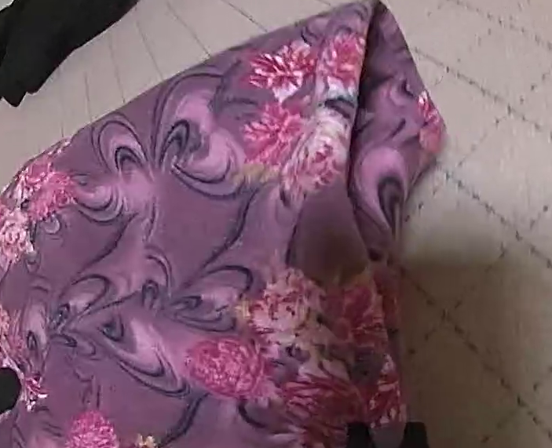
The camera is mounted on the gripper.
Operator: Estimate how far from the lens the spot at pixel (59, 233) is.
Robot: Around 17.9 cm.
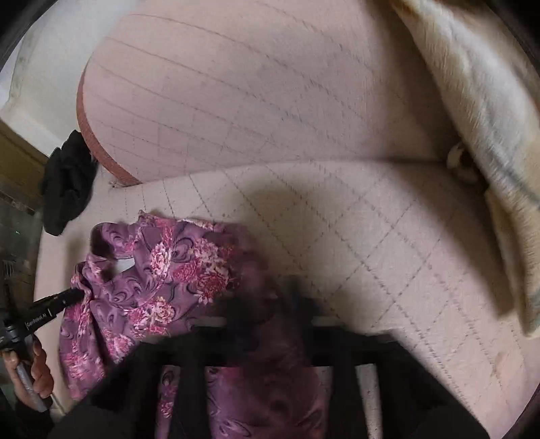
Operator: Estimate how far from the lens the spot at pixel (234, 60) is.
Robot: Around 13.6 cm.
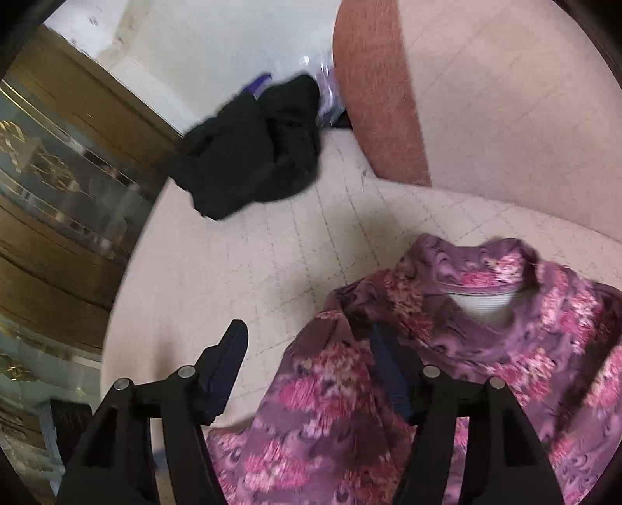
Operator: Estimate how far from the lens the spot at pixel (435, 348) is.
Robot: Around 14.1 cm.
